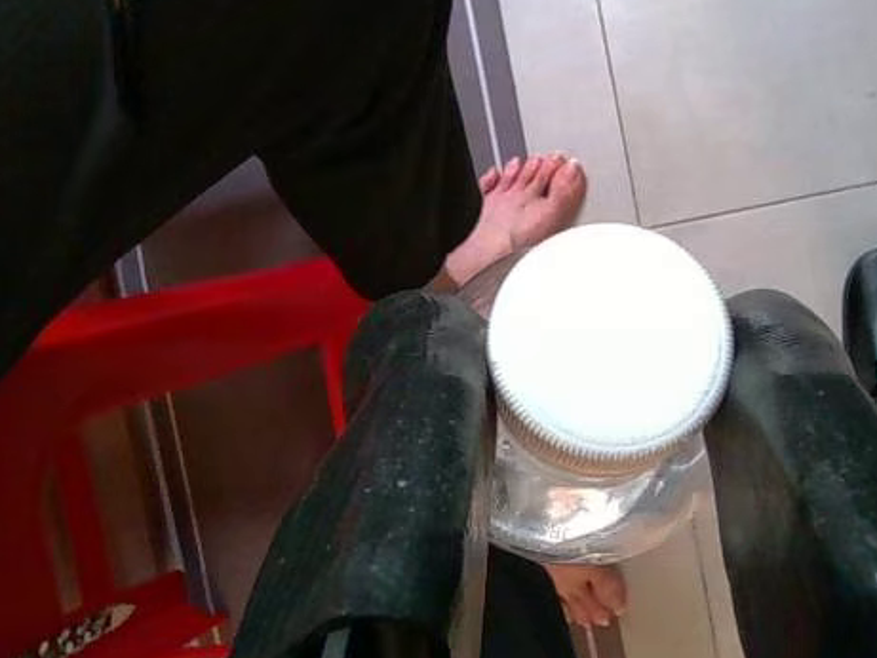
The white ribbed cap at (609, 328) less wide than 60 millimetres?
Yes
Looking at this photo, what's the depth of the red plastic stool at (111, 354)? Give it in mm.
407 millimetres
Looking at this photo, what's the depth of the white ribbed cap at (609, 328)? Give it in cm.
8.6 centimetres
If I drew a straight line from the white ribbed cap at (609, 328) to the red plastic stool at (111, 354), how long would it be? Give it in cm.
40.0 centimetres
